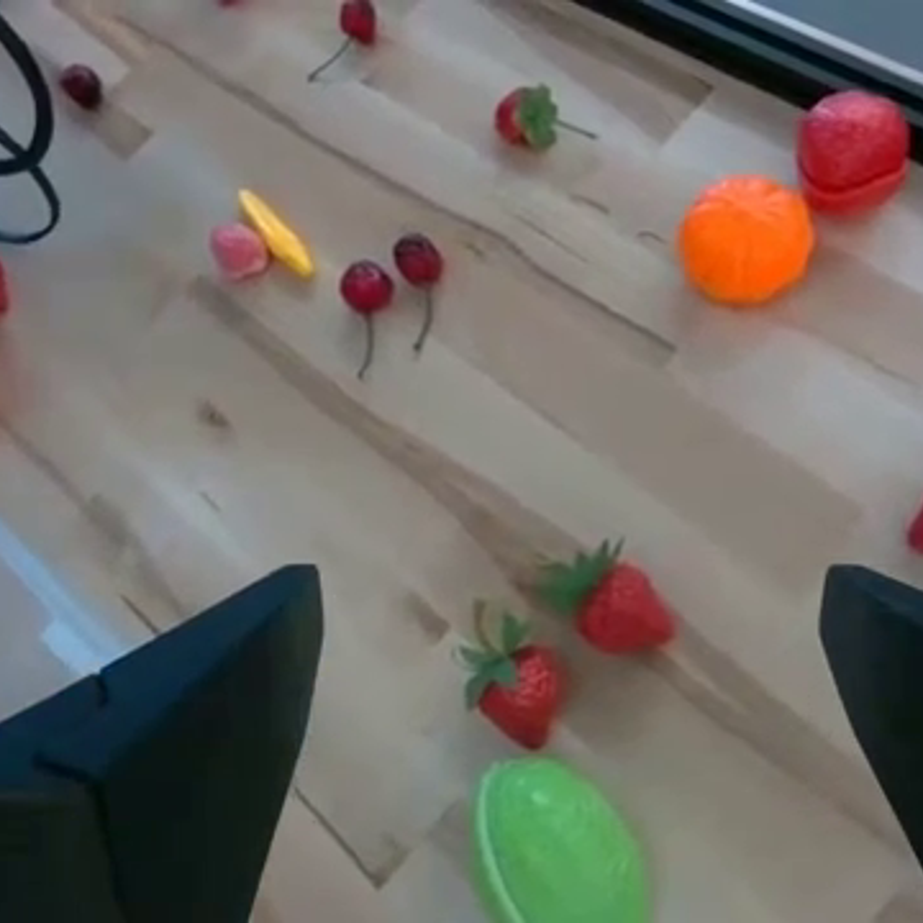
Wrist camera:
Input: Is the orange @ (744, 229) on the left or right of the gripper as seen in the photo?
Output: To grasp the orange @ (744, 229), the jaws have to slide right.
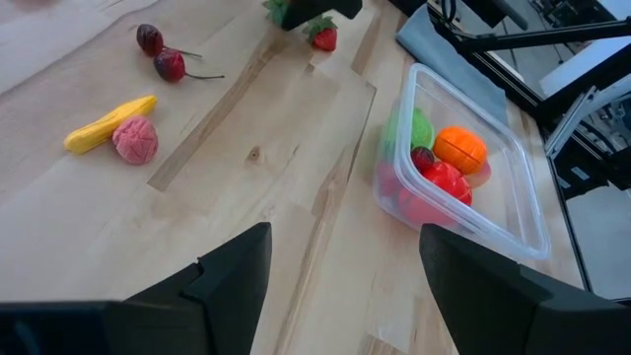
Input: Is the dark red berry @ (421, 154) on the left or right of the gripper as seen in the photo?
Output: To grasp the dark red berry @ (421, 154), the jaws have to slide right.
